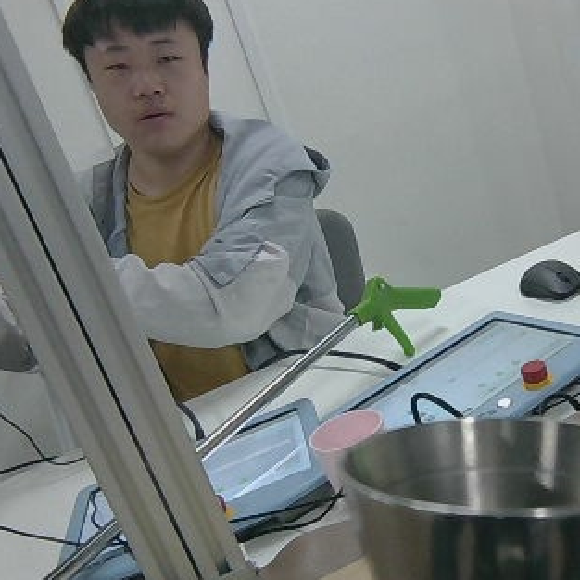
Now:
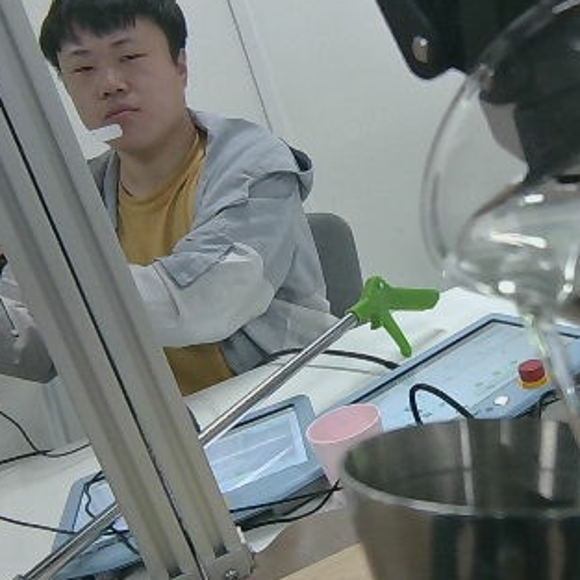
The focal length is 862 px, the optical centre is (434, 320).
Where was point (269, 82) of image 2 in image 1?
[268, 77]
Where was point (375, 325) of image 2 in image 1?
[376, 326]
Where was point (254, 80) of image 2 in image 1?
[253, 76]
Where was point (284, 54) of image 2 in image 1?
[282, 49]
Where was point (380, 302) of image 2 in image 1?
[381, 303]
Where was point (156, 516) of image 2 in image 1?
[156, 532]
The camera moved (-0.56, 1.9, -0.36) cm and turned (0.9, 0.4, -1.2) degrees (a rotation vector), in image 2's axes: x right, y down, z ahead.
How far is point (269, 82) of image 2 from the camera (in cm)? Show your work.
Same point in image 1: (268, 77)
Lens distortion: small
Without the rotation = (268, 77) rotated by (-0.9, -0.4, 1.2) degrees = (267, 88)
Disparity in y = 88 - 82 = 6 px, too small to triangulate
Depth by eye: about 245.2 cm
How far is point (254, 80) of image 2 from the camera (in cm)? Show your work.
Same point in image 1: (253, 76)
Lens distortion: small
Without the rotation = (253, 76) rotated by (-0.9, -0.4, 1.2) degrees = (253, 86)
Disparity in y = 86 - 80 = 6 px, too small to triangulate
Depth by eye: about 242.4 cm
